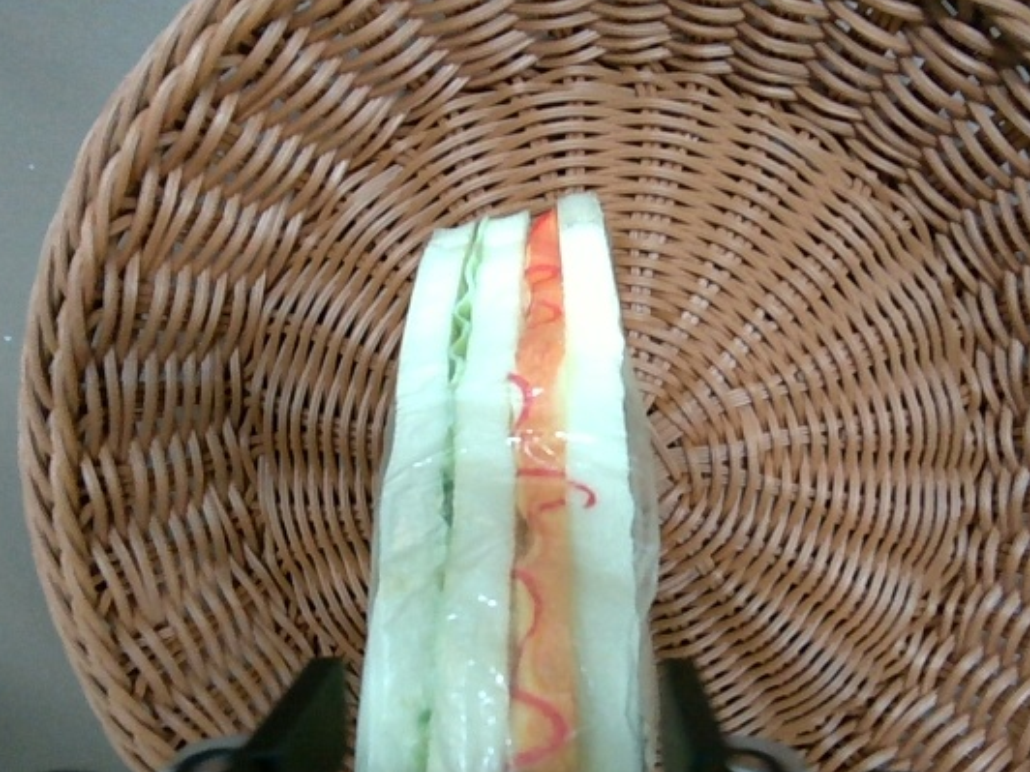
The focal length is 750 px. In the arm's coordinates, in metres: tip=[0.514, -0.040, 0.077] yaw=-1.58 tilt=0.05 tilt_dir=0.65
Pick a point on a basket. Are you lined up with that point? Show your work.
Basket: at (887, 190)
Where the gripper would land: (507, 687)
Offset right in the image ≈ 0.102 m
Offset up in the image ≈ 0.115 m
Image right, in the arm's axes = (cos(yaw), sin(yaw)) = (cos(-1.58), sin(-1.58)) = (-0.009, -1.000)
Image up, in the arm's axes = (-sin(yaw), cos(yaw)) = (1.000, -0.009)
Move = offset right × image right + offset up × image up = 0.102 × (-0.009, -1.000) + 0.115 × (1.000, -0.009) = (0.114, -0.103) m
Goal = tip + move = (0.514, -0.040) + (0.114, -0.103) = (0.628, -0.143) m
Length of the move = √(0.114² + (-0.103)²) = 0.154 m
Lined up (within 0.02 m)? 0.154 ≥ 0.02, so no
